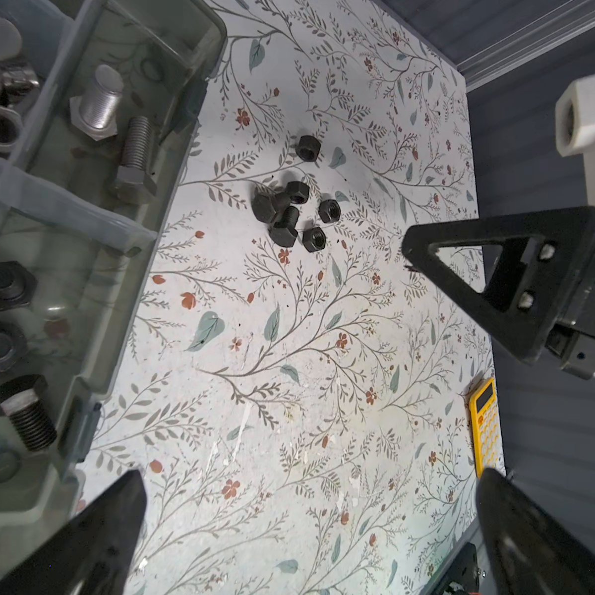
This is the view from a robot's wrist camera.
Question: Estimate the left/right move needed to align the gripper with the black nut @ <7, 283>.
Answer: 14.4 cm left.

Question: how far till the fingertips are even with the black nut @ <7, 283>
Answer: 8.7 cm.

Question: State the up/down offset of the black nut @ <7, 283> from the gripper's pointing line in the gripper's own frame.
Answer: 2.1 cm up.

